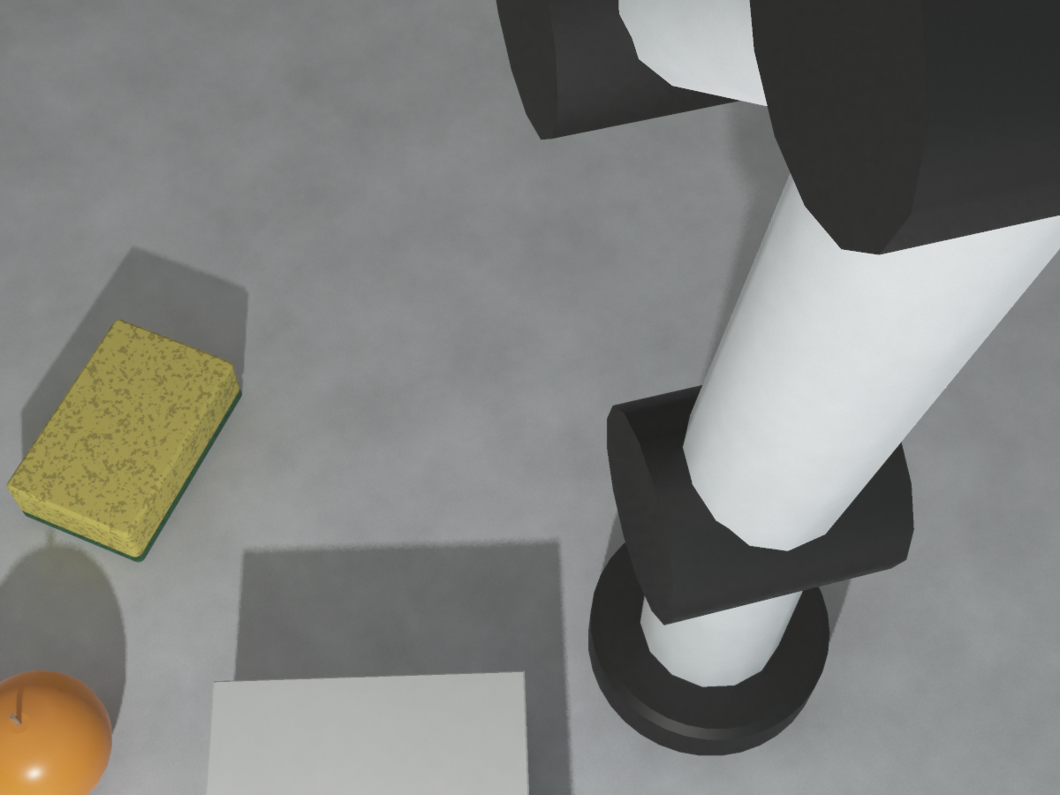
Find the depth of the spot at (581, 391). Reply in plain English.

It's about 83.3 cm away.

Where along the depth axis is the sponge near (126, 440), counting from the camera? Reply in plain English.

It's roughly 77.7 cm from the lens.

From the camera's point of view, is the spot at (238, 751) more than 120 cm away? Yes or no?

no

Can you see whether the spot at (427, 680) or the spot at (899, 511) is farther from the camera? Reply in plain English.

That would be the spot at (427, 680).

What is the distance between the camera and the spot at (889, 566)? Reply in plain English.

The spot at (889, 566) sits about 59.7 cm away.

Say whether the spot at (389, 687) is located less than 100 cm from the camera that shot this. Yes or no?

yes

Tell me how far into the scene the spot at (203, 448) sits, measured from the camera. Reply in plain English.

80.3 cm or so.

